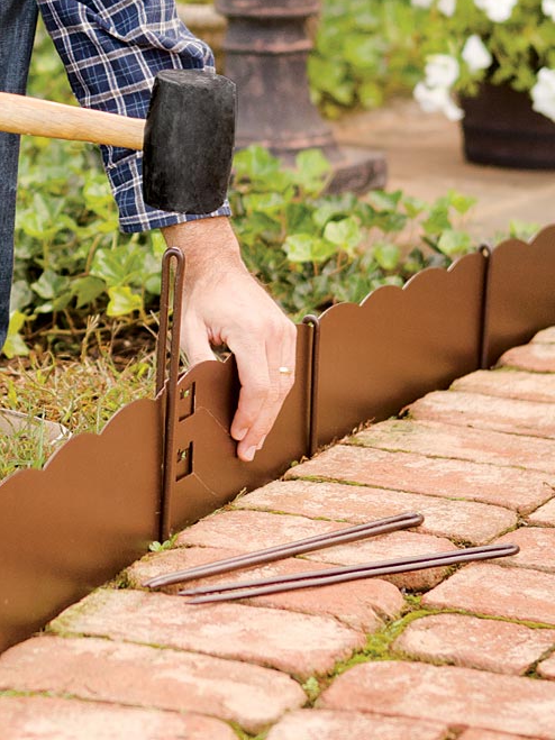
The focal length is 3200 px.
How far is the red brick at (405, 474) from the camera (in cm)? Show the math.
Edges: (305, 461), (549, 498)
True size ≈ 18.2 cm
Apparent size = √((549 − 305)² + (498 − 461)²) = 247 px
Depth = focal length × true size / apparent size = 3200 × 18.2 / 247 = 235.8 cm
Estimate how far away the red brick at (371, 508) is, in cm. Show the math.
Edges: (254, 490), (515, 527)
True size ≈ 19.0 cm
Apparent size = √((515 − 254)² + (527 − 490)²) = 264 px
Depth = focal length × true size / apparent size = 3200 × 19.0 / 264 = 230.3 cm
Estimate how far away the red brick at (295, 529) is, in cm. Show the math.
Edges: (190, 544), (443, 572)
True size ≈ 17.7 cm
Apparent size = √((443 − 190)² + (572 − 544)²) = 255 px
Depth = focal length × true size / apparent size = 3200 × 17.7 / 255 = 222.1 cm
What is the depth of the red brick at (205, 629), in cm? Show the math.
Edges: (71, 607), (351, 654)
True size ≈ 18.5 cm
Apparent size = √((351 − 71)² + (654 − 607)²) = 284 px
Depth = focal length × true size / apparent size = 3200 × 18.5 / 284 = 208.5 cm
